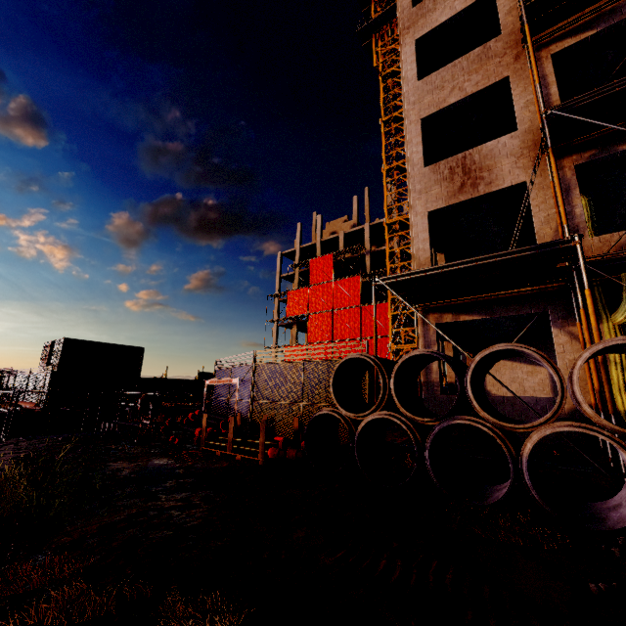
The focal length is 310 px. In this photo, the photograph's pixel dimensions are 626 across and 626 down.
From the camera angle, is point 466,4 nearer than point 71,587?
No

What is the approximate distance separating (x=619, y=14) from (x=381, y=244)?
118 ft

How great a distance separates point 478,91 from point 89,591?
49.1 feet

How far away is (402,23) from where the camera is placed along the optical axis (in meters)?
13.6

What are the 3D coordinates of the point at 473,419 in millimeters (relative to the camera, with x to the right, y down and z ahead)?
(2355, 1554, 4582)

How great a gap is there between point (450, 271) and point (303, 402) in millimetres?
4944

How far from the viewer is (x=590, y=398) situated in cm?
744

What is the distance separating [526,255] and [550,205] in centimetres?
365

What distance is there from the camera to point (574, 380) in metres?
4.11

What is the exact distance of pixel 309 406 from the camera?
27.2 ft

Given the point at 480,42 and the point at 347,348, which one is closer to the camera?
the point at 347,348

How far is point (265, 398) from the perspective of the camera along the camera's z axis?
9.29m

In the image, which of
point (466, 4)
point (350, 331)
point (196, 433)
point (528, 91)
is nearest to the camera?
point (196, 433)

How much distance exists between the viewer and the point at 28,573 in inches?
105

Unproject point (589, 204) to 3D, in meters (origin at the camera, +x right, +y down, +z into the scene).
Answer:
(7.33, -2.87, 8.30)

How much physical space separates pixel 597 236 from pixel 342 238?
37.0 metres

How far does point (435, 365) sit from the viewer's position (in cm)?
971

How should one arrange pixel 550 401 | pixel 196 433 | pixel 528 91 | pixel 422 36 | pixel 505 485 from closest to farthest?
pixel 505 485 → pixel 550 401 → pixel 196 433 → pixel 528 91 → pixel 422 36

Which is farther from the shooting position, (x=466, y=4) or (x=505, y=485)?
(x=466, y=4)

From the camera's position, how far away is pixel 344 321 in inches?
1512

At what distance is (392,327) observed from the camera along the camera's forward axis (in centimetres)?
2275

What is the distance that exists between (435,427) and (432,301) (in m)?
5.65

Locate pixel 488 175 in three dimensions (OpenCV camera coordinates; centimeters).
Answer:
(560, -438, 998)
